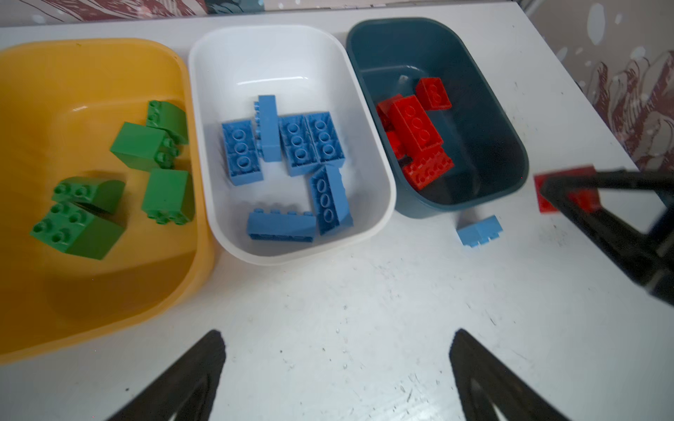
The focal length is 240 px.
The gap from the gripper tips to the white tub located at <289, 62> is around 0.307 m.
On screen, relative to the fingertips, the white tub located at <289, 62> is higher.
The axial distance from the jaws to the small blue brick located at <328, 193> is 0.163 m.
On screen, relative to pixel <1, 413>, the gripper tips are higher.
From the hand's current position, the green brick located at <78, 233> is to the left.
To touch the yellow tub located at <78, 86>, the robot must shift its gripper 0.260 m to the left, 0.081 m up and 0.208 m forward.
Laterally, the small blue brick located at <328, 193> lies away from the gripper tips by 0.005 m to the left.
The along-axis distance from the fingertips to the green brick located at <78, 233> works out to 0.099 m.
